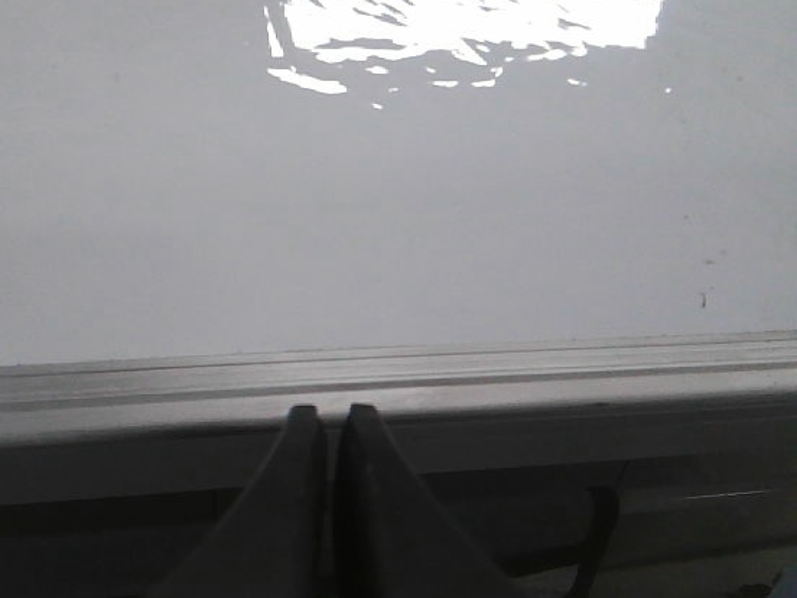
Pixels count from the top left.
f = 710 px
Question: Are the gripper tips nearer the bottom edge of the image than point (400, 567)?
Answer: no

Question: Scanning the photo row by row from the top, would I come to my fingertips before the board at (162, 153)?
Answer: no

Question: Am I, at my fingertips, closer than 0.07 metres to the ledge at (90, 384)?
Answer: no

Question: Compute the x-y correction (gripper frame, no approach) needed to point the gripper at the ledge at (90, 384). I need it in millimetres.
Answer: 60 millimetres left, 22 millimetres down

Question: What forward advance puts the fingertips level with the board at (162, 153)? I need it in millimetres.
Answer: ~97 millimetres

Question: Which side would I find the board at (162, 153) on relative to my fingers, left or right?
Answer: left

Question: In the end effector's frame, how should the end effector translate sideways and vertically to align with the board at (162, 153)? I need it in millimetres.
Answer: 46 millimetres left, 29 millimetres up

